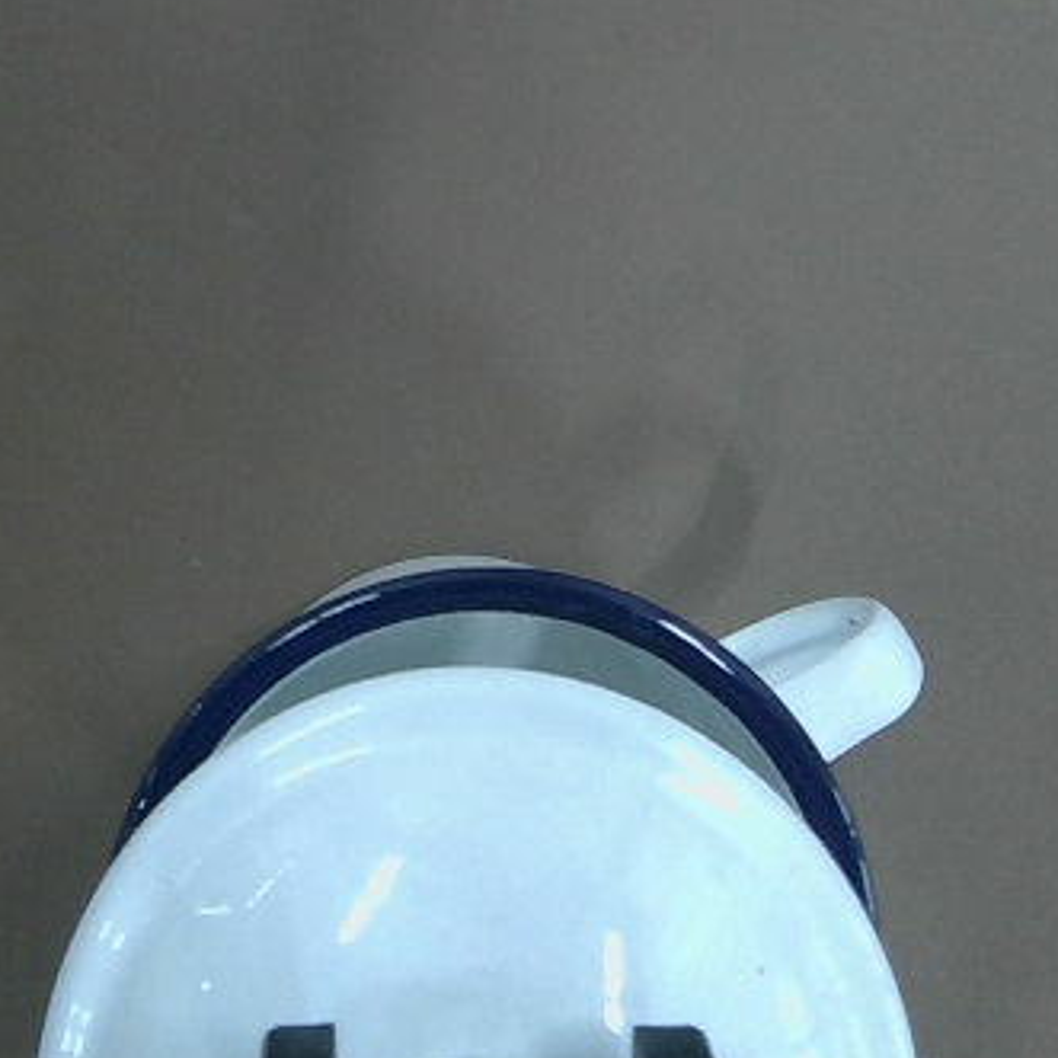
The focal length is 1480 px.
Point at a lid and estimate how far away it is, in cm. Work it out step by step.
Pixel: (461, 867)
Endpoints: (110, 871), (839, 871)
Span in pixels = 839 - 110 = 729 px
Physical span ≈ 8.0 cm
Depth = focal length · physical span / span in pixels = 1480 · 8.0 / 729 = 16.2 cm
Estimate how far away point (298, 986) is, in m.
0.16
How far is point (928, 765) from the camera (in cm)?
30.5
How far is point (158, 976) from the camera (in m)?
0.16
